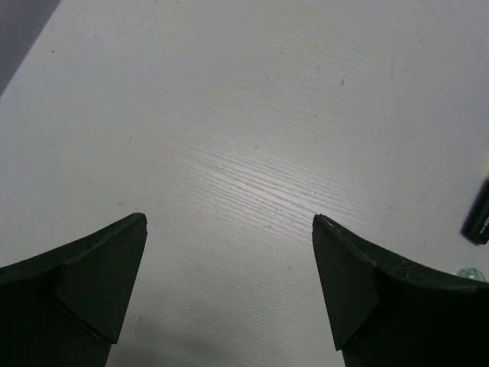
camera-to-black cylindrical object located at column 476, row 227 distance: 29.8 cm
